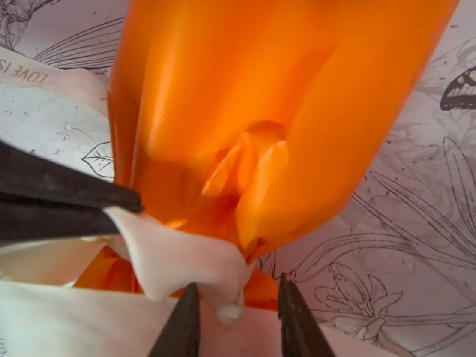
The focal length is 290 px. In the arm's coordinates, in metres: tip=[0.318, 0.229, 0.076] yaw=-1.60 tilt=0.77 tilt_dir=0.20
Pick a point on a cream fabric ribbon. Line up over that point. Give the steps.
Cream fabric ribbon: pixel (186, 263)
Going straight down, the gripper lands at: (238, 297)
Offset right in the picture ≈ -0.013 m
Offset up in the picture ≈ 0.012 m
Picture right, in the arm's axes = (cos(yaw), sin(yaw)) = (cos(-1.60), sin(-1.60)) = (-0.029, -1.000)
Picture up, in the arm's axes = (-sin(yaw), cos(yaw)) = (1.000, -0.029)
Move = offset right × picture right + offset up × picture up = -0.013 × (-0.029, -1.000) + 0.012 × (1.000, -0.029) = (0.012, 0.013) m
New position = tip + move = (0.318, 0.229) + (0.012, 0.013) = (0.330, 0.242) m
Distance to move = √(0.012² + 0.013²) = 0.018 m
Lined up before the move (within 0.02 m)? 0.018 < 0.02, so yes
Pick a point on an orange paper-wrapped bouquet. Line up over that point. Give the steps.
Orange paper-wrapped bouquet: pixel (280, 41)
Going straight down, the gripper lands at: (238, 297)
Offset right in the picture ≈ 0.019 m
Offset up in the picture ≈ 0.074 m
Picture right, in the arm's axes = (cos(yaw), sin(yaw)) = (cos(-1.60), sin(-1.60)) = (-0.029, -1.000)
Picture up, in the arm's axes = (-sin(yaw), cos(yaw)) = (1.000, -0.029)
Move = offset right × picture right + offset up × picture up = 0.019 × (-0.029, -1.000) + 0.074 × (1.000, -0.029) = (0.073, -0.021) m
New position = tip + move = (0.318, 0.229) + (0.073, -0.021) = (0.391, 0.208) m
Distance to move = √(0.073² + (-0.021)²) = 0.076 m
Lined up before the move (within 0.02 m)? 0.076 ≥ 0.02, so no
